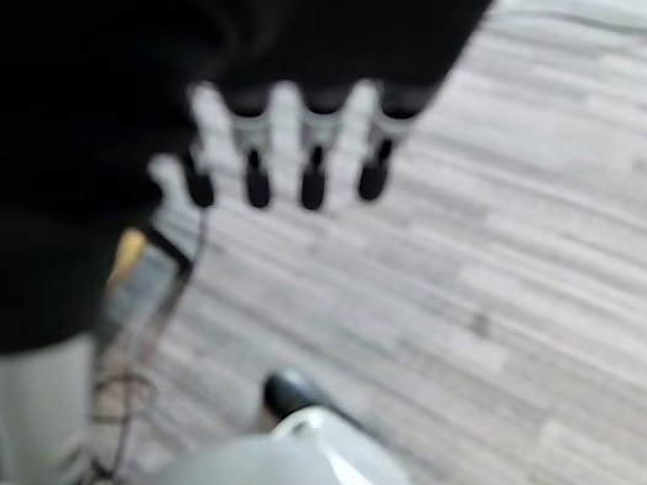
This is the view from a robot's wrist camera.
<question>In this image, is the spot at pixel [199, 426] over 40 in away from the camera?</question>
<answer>nope</answer>
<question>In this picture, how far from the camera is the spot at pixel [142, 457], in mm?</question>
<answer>559 mm</answer>
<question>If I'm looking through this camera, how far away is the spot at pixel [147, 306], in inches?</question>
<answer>26.6 in</answer>
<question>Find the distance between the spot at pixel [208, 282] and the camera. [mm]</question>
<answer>683 mm</answer>
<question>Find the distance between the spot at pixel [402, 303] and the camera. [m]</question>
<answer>0.628 m</answer>
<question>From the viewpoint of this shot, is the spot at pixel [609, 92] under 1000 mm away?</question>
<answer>yep</answer>
